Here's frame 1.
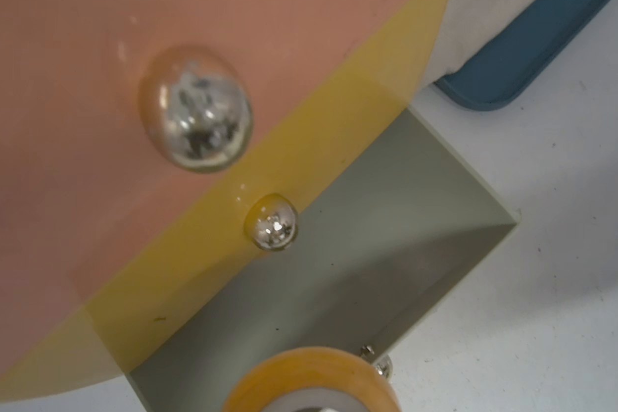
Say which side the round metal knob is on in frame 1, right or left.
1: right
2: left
2: left

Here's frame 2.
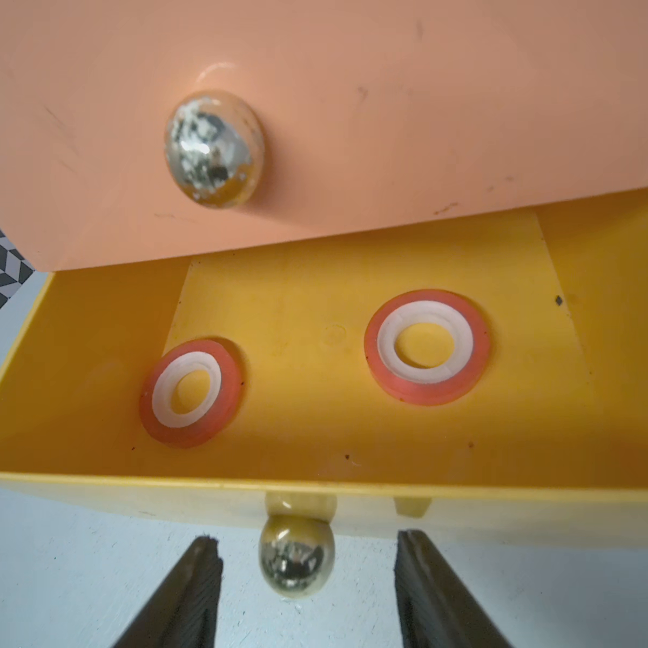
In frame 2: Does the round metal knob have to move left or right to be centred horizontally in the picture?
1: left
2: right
2: right

